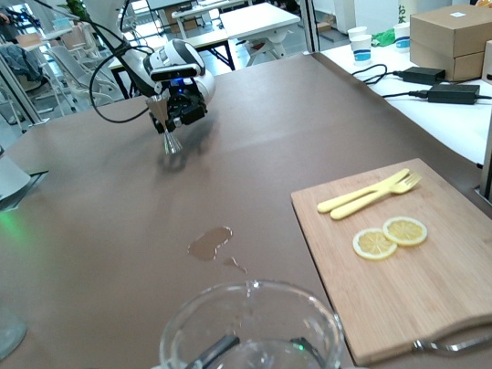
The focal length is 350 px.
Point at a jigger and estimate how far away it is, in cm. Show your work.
Pixel: (156, 102)
Edge pixels: (154, 96), (177, 154)
Size in pixels = sqrt((177 - 154)^2 + (154 - 96)^2) = 62 px
Real size: about 15.3 cm
Depth = focal length * real size / size in pixels = 350 * 15.3 / 62 = 86.4 cm
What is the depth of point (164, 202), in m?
0.704
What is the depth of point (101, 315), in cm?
48.6
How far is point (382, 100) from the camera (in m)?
0.903
